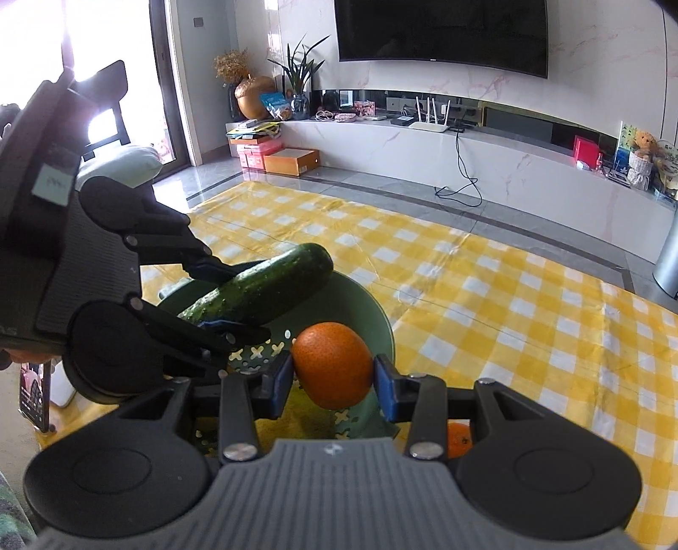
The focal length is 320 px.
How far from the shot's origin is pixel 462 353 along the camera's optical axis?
28.2 centimetres

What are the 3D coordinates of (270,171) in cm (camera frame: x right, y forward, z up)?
(-41.3, 198.6, 75.1)

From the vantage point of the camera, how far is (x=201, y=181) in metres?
2.070

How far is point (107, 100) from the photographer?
79.4cm

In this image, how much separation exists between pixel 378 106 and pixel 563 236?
1342mm

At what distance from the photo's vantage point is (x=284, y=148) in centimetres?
205.8

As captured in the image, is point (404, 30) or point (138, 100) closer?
point (404, 30)

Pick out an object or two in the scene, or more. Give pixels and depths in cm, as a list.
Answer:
- bowl [373, 309]: 23.0 cm

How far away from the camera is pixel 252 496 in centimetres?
4.2

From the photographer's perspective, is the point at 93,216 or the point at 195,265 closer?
the point at 93,216

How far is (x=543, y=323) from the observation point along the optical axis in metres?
0.296

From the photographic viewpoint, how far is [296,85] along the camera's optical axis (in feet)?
6.086

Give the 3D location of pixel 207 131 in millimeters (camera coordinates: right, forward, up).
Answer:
(-1078, 2345, 1312)

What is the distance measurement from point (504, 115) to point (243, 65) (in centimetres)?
188.9

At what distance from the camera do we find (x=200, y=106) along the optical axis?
7.127 feet

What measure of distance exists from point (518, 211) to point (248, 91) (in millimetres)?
1922

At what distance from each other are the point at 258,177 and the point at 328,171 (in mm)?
463

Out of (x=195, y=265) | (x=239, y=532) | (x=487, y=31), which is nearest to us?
(x=239, y=532)
